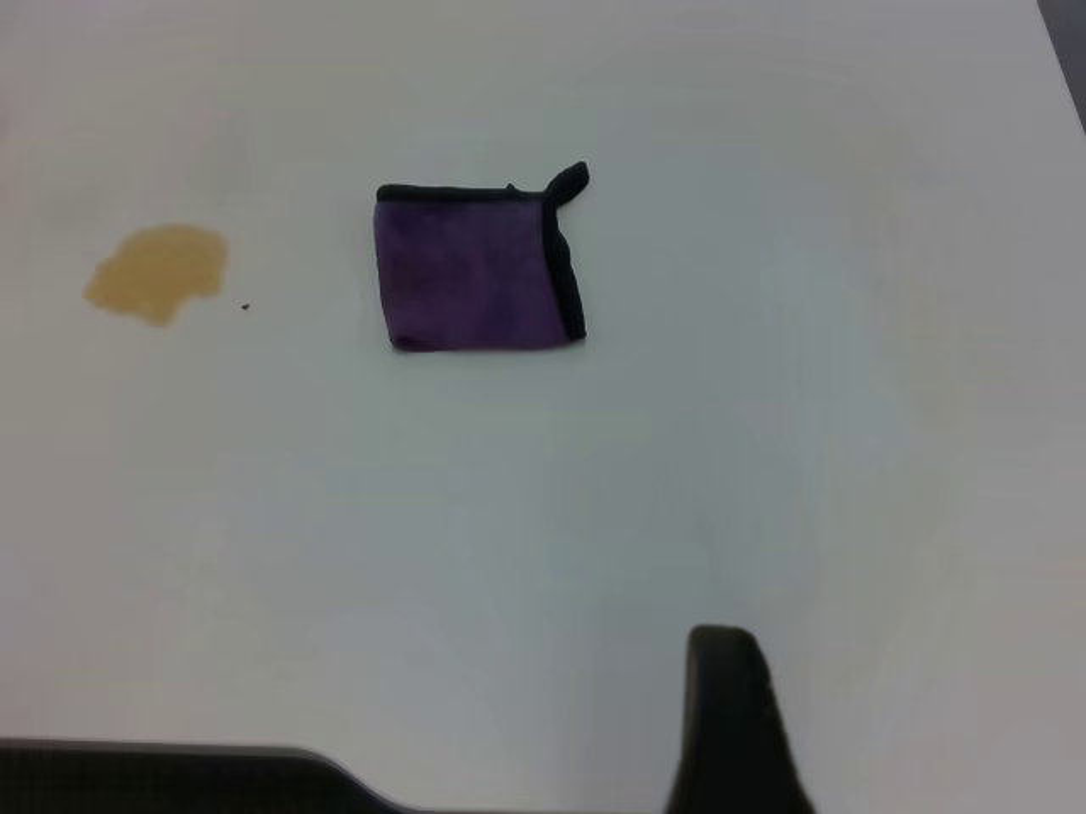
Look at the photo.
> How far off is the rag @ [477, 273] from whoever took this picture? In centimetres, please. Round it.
60 centimetres.
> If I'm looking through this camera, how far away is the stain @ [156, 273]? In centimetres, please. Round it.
60 centimetres.
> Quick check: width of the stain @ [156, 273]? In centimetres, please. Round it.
7 centimetres.
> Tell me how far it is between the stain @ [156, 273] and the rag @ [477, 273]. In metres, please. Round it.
0.19 metres.
